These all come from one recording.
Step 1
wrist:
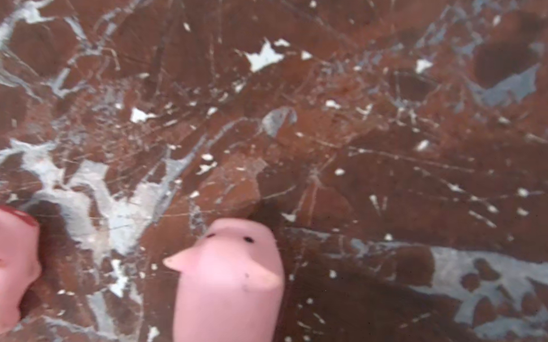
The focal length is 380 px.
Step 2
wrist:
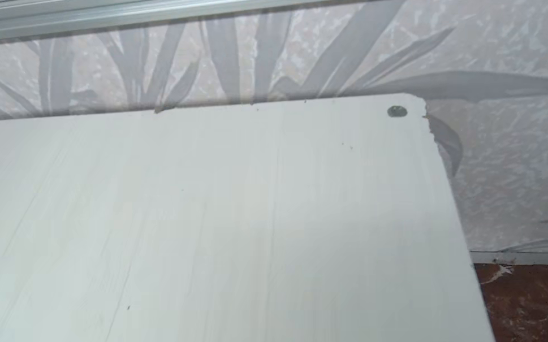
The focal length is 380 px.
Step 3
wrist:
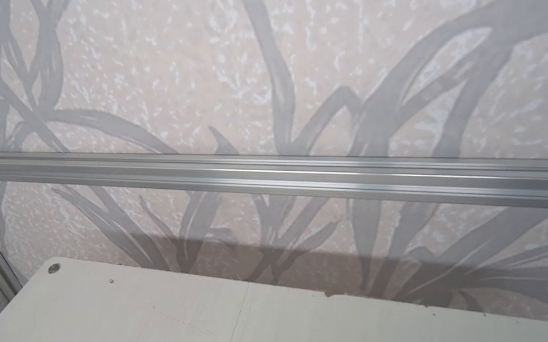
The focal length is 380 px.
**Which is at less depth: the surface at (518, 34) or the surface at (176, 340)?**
surface at (176, 340)

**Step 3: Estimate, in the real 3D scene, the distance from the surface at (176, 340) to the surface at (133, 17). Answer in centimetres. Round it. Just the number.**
31

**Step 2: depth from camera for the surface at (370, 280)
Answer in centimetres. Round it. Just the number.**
19

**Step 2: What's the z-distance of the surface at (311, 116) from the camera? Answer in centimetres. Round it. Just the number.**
29

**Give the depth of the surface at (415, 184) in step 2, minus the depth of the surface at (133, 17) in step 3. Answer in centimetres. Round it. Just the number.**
-18

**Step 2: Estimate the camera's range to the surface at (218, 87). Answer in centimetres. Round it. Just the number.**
48

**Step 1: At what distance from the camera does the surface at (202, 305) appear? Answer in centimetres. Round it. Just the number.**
10

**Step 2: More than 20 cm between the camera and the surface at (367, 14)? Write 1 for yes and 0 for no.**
1

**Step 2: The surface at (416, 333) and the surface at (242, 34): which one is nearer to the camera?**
surface at (416, 333)

